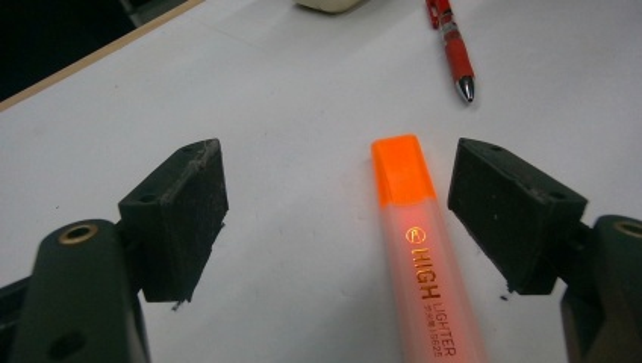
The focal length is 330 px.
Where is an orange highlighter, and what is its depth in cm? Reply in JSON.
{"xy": [438, 324], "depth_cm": 10.3}
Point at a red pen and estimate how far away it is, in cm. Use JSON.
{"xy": [442, 17], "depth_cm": 22.7}
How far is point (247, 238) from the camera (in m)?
0.159
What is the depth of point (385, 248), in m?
0.140
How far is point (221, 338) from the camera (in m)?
0.131
